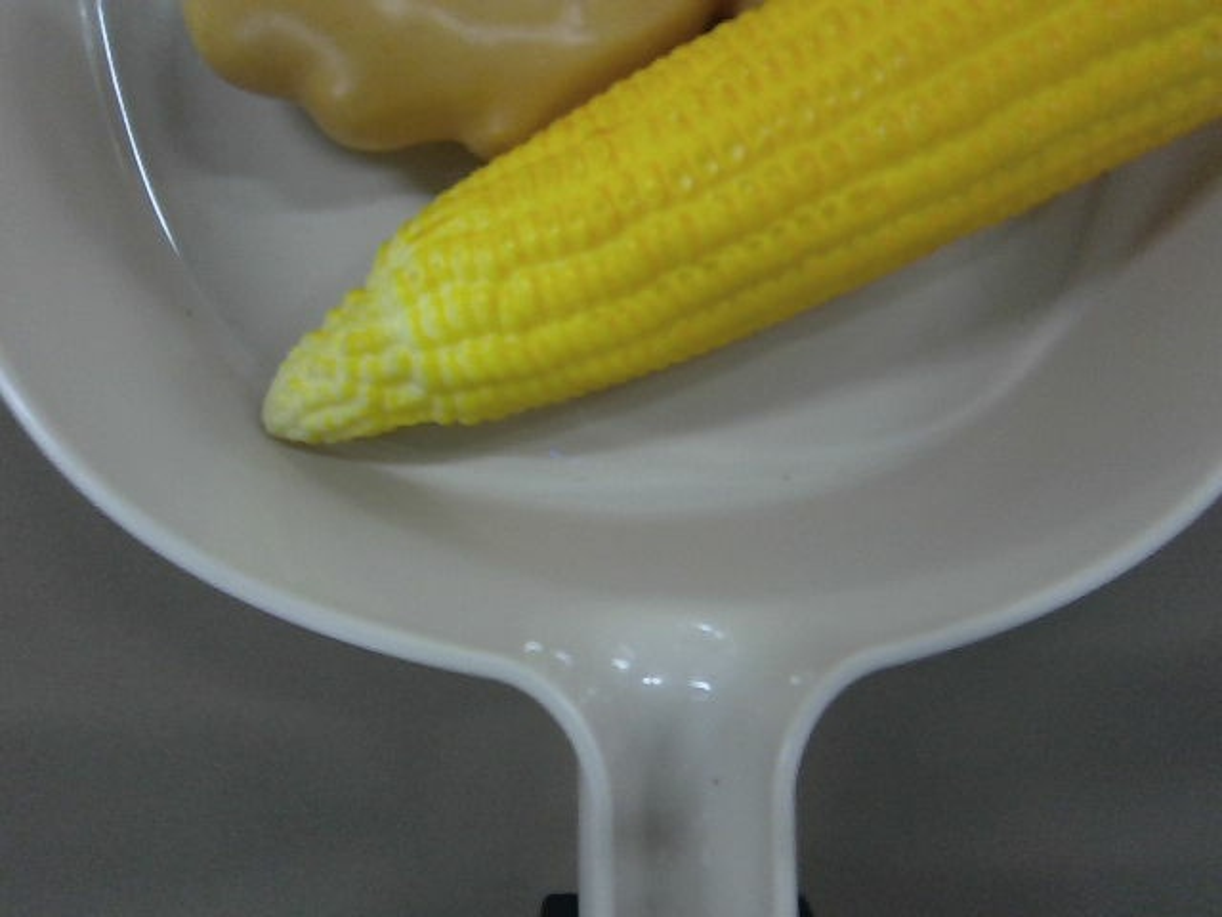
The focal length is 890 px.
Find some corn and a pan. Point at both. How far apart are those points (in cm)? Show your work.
Corn: at (821, 142), depth ≈ 13.8 cm
Pan: at (680, 553), depth ≈ 17.0 cm
Difference in the image plane ≈ 7.0 cm
Depth difference = 17.0 - 13.8 = 3.2 cm
Distance = sqrt(difference in the image plane^2 + depth difference^2) = sqrt(7.0^2 + 3.2^2) = 7.7 cm
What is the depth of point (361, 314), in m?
0.152
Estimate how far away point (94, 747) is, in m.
0.185
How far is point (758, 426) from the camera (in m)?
0.185
